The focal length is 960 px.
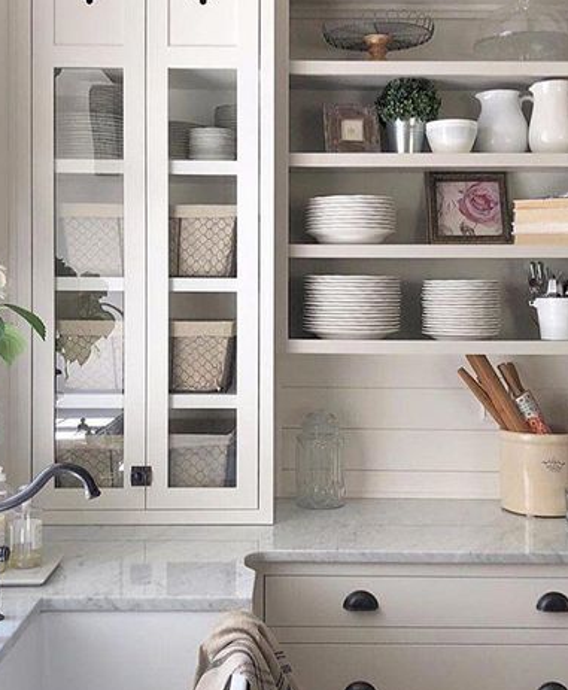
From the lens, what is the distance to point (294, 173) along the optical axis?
2686 millimetres

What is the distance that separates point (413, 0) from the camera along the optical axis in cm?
258

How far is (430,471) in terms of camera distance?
2.73 metres

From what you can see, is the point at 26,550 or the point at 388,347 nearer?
the point at 26,550

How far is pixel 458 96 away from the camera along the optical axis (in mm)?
2680

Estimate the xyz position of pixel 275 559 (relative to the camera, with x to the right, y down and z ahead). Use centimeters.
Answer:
(-2, 48, 218)

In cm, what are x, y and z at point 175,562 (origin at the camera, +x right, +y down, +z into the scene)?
(-24, 48, 212)

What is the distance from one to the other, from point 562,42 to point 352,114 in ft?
1.91

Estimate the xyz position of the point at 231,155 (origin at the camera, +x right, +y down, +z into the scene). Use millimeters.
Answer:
(-130, -471, 2365)

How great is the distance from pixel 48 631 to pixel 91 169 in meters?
1.10

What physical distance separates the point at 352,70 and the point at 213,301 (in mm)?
699

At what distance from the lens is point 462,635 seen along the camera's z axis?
220cm

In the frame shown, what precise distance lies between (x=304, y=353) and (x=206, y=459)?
0.44m

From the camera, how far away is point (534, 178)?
2666 millimetres

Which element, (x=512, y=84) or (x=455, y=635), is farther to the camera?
(x=512, y=84)

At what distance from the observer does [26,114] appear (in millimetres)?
2326

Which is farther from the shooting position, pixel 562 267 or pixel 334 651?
pixel 562 267

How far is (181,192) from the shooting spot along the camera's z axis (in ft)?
7.76

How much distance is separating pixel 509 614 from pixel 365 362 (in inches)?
32.2

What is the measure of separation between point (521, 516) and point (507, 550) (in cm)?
33

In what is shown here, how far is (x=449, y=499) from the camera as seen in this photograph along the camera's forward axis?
271 cm
